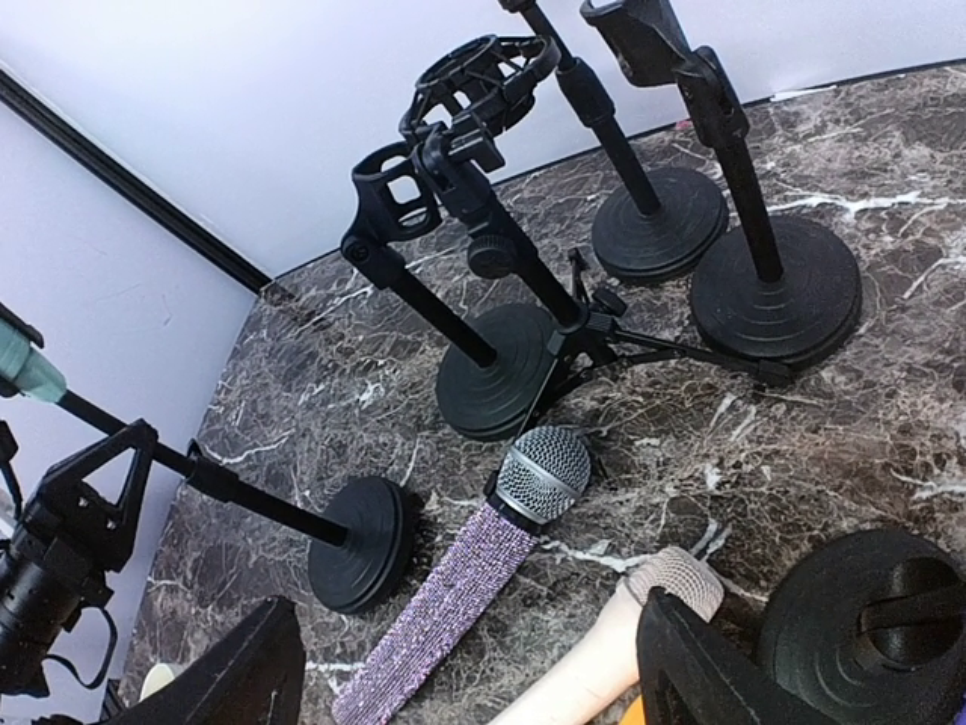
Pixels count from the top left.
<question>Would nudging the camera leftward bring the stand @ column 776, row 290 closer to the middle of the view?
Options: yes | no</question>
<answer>no</answer>
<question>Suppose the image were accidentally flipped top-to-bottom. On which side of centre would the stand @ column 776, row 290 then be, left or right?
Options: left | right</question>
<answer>right</answer>
